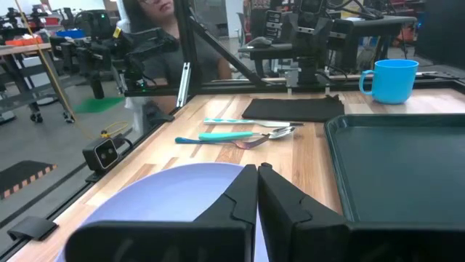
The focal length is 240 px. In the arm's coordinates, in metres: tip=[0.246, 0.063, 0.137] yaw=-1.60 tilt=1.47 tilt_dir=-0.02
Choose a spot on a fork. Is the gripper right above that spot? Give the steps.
Fork: pixel (243, 145)
Where the gripper would land: below the image
Gap right in the image: about -0.003 m
Gap up in the image: about 0.312 m
Image right, in the arm's axes = (cos(yaw), sin(yaw)) = (cos(-1.60), sin(-1.60)) = (-0.029, -1.000)
Image up, in the arm's axes = (-sin(yaw), cos(yaw)) = (1.000, -0.029)
Move = gap right * image right + gap up * image up = -0.003 * (-0.029, -1.000) + 0.312 * (1.000, -0.029) = (0.312, -0.006) m
New position = tip + move = (0.246, 0.063) + (0.312, -0.006) = (0.558, 0.057) m
Length of the move = sqrt(0.312^2 + (-0.006)^2) = 0.312 m
Lined up (within 0.02 m)? 0.312 >= 0.02, so no
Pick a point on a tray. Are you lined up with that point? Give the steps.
Tray: pixel (397, 152)
Where the gripper would land: below the image
Gap right in the image: about 0.252 m
Gap up in the image: about 0.246 m
Image right, in the arm's axes = (cos(yaw), sin(yaw)) = (cos(-1.60), sin(-1.60)) = (-0.029, -1.000)
Image up, in the arm's axes = (-sin(yaw), cos(yaw)) = (1.000, -0.029)
Move = gap right * image right + gap up * image up = 0.252 * (-0.029, -1.000) + 0.246 * (1.000, -0.029) = (0.239, -0.259) m
New position = tip + move = (0.246, 0.063) + (0.239, -0.259) = (0.485, -0.196) m
Length of the move = sqrt(0.239^2 + (-0.259)^2) = 0.352 m
Lined up (within 0.02 m)? 0.352 >= 0.02, so no
